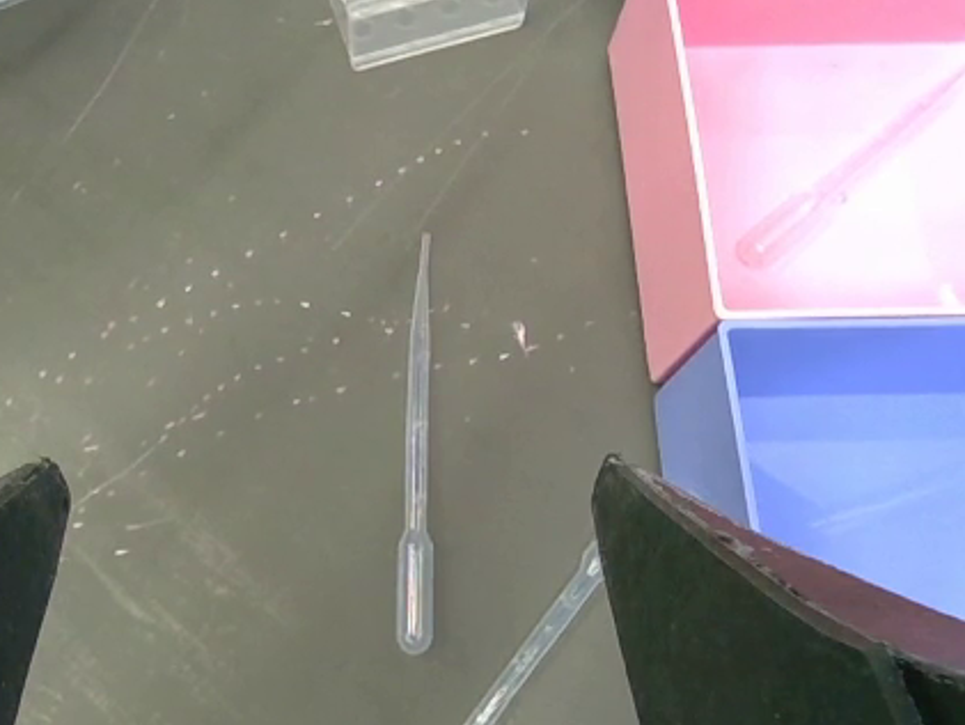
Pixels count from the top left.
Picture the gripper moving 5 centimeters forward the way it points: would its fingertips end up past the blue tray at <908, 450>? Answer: no
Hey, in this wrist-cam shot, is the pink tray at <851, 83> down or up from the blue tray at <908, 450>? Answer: up
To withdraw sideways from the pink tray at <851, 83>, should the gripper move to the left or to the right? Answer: left
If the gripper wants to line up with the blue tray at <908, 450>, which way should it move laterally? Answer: right
